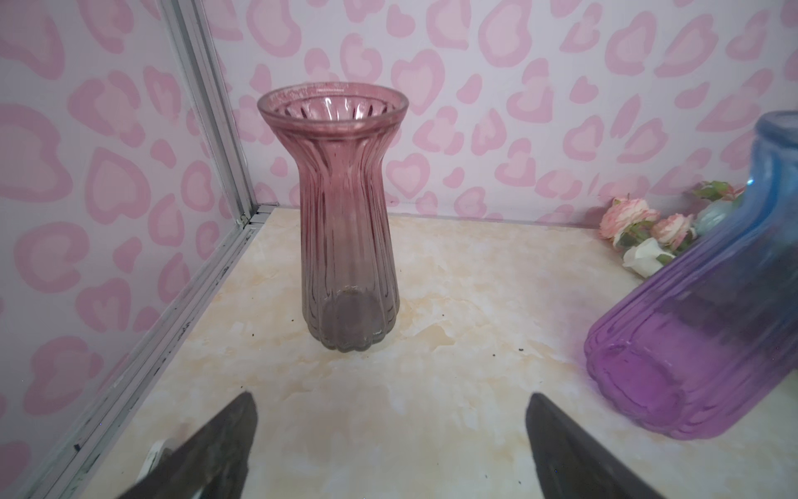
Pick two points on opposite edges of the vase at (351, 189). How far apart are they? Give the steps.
Real span ≈ 22.4 cm
Opposite edges: (328, 82), (383, 337)
Apparent span = √((383 − 328)² + (337 − 82)²) = 261 px
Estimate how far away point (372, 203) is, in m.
0.219
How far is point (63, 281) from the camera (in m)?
0.259
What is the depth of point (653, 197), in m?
0.467
